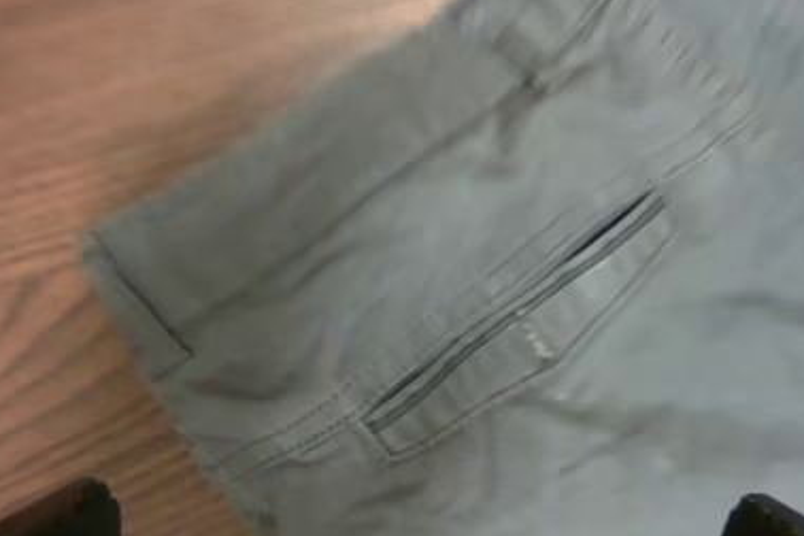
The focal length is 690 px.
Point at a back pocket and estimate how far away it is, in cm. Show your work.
Pixel: (534, 328)
Edges: (388, 448), (666, 220)
Size in the image = √((666 - 388)² + (448 - 220)²) = 360 px
True size ≈ 13.6 cm
Distance from the camera = focal length · true size / size in the image = 690 · 13.6 / 360 = 26.1 cm
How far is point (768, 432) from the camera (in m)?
0.275
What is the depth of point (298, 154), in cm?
24.6
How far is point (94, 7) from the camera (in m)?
0.234
